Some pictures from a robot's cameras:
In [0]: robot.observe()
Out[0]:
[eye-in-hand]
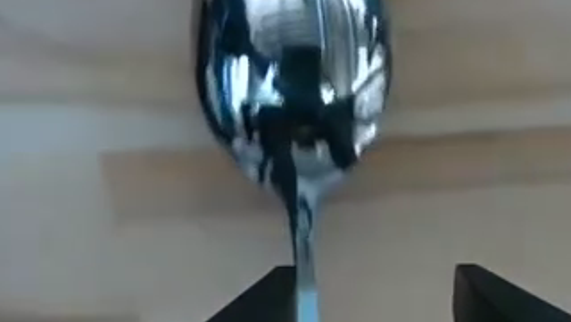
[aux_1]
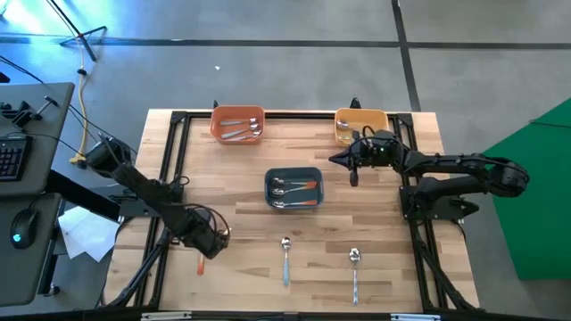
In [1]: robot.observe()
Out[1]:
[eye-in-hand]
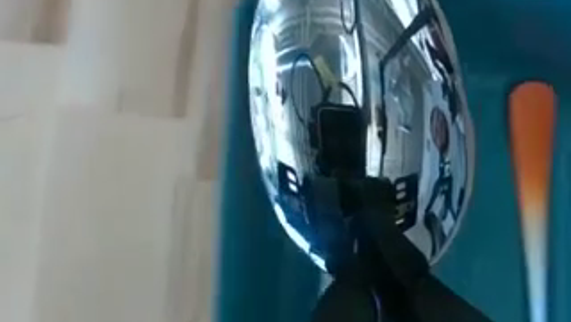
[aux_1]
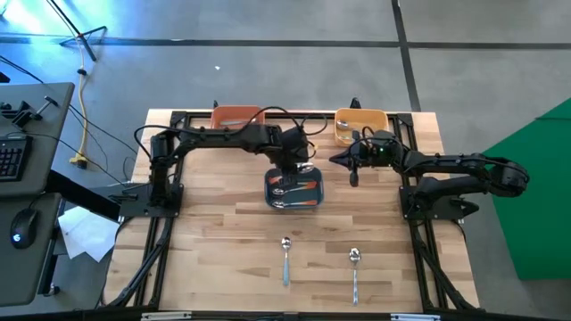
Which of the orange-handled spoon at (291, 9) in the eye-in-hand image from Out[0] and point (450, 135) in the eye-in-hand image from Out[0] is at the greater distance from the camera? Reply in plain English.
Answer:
It would be point (450, 135) in the eye-in-hand image from Out[0].
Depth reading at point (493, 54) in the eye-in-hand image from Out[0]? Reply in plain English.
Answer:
Roughly 110 millimetres from the viewpoint.
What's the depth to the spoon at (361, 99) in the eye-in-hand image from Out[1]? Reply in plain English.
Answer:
107 millimetres.
